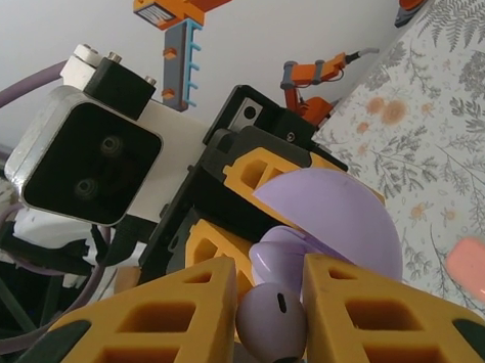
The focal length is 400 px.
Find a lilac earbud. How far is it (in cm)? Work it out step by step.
Pixel: (270, 319)
Opposite edges: (240, 304), (305, 346)
Apparent size = √((305 − 240)² + (346 − 304)²) = 77 px
Actual size ≈ 1.5 cm
Distance from the camera = focal length × actual size / apparent size = 400 × 1.5 / 77 = 7.8 cm
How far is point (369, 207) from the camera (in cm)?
9.6
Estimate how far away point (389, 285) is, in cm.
7.5
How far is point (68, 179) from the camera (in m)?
0.142
